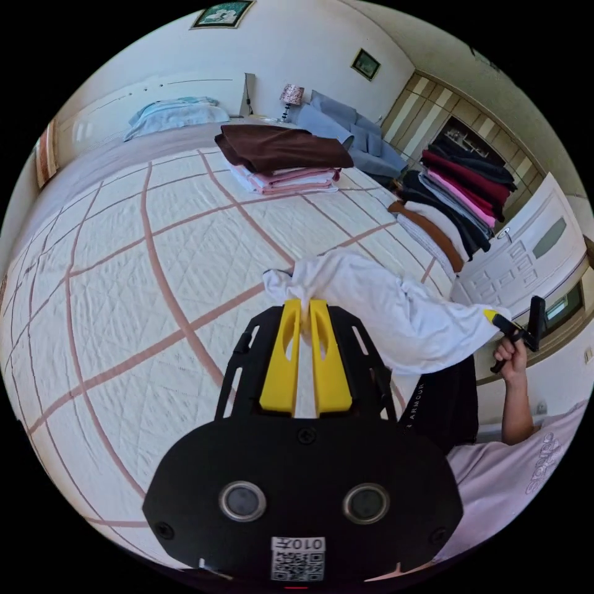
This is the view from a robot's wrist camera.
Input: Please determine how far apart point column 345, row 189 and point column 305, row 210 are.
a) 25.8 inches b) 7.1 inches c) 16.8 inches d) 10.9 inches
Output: d)
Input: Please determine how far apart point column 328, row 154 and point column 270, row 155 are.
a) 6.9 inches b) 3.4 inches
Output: a)
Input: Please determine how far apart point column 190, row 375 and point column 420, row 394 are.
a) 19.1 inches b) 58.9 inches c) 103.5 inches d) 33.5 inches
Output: a)
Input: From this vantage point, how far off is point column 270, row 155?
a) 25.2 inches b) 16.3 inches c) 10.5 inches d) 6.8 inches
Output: c)
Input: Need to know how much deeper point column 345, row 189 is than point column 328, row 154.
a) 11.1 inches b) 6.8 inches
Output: b)
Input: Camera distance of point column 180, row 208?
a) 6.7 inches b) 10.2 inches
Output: b)
